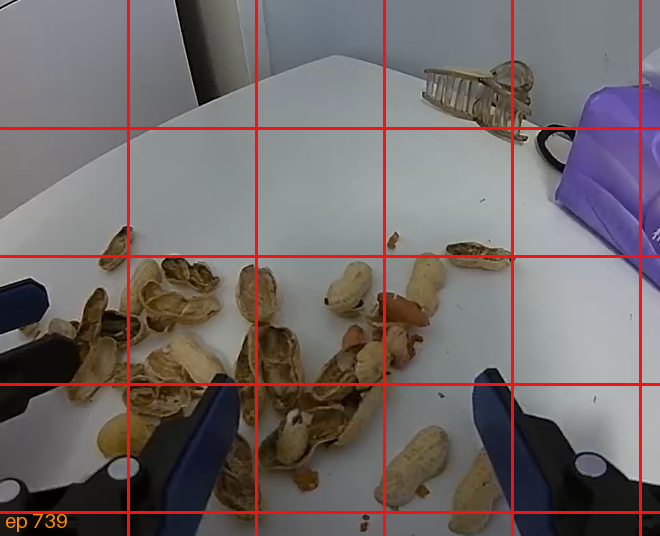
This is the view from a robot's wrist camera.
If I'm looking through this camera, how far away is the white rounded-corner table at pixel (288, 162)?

0.230 m.

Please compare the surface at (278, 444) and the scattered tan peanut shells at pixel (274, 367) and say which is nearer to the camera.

The surface at (278, 444).

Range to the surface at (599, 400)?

0.119 m.

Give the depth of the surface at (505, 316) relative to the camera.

0.147 m.

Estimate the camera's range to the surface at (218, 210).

0.207 m.

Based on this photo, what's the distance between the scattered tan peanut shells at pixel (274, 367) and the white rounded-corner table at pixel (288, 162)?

0.129 m.

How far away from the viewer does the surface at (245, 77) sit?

0.436 m.

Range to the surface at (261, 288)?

0.159 m.

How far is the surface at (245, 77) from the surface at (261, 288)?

0.358 m.

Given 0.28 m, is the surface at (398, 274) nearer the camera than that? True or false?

True.

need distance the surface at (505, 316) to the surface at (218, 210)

0.140 m.

